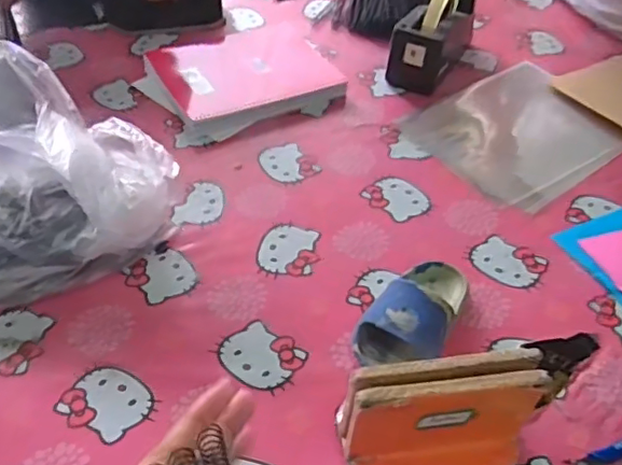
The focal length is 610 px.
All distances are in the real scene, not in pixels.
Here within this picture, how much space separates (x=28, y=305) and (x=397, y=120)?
0.578m

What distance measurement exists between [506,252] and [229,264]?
1.093 feet

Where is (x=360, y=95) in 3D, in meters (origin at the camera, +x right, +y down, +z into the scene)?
(0.075, -0.210, 0.971)

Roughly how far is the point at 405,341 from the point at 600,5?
0.855 meters

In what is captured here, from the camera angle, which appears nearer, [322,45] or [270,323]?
[270,323]

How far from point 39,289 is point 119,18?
2.141ft

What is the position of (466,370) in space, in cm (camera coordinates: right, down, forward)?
(12.6, 11.4, 49.5)

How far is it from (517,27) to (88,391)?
3.271 feet

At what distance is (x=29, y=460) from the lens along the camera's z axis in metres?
0.516

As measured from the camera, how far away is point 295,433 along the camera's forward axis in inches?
22.15

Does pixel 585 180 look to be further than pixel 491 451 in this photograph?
Yes

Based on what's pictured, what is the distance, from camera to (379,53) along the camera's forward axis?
3.496 ft

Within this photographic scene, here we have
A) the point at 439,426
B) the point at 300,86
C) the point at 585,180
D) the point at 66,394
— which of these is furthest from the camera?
the point at 300,86

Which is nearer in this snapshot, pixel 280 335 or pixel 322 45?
pixel 280 335

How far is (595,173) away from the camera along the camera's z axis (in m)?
0.882

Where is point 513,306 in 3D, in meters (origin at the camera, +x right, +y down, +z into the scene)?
(0.227, 0.085, 0.692)

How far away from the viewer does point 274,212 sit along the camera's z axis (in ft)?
2.526

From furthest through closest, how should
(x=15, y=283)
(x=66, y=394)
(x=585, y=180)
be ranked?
(x=585, y=180) → (x=15, y=283) → (x=66, y=394)

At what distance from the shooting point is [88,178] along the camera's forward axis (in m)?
0.634

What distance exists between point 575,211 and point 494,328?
0.245m

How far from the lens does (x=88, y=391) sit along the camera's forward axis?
57.4 centimetres

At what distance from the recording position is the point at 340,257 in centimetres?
72.5

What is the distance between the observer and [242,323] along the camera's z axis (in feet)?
2.106
